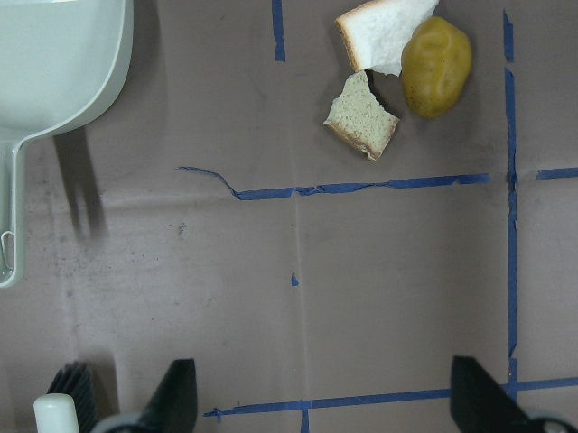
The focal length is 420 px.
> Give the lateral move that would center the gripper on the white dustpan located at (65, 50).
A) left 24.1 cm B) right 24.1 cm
A) left 24.1 cm
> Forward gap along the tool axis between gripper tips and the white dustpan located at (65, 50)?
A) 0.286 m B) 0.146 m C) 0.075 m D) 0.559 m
A) 0.286 m
